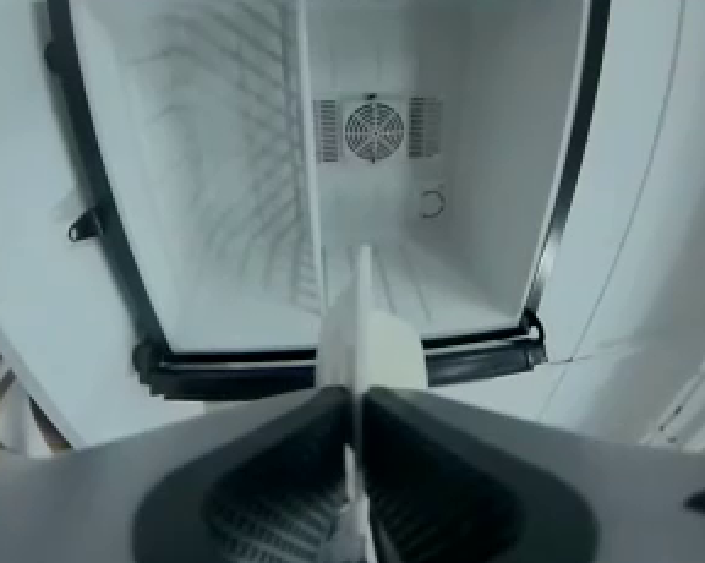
Q1. Can you see the fridge?
A1. Yes

Q2. Tell me which of the point at (67, 91) and the point at (542, 152) is more distant from the lens.
A2. The farther one is the point at (542, 152).

Q3. What's the camera's distance to the point at (77, 150)?
A3. Looks like 0.281 m.

Q4. Point to the round fan, then give the depth in metres.
A4. (375, 126), 0.465 m

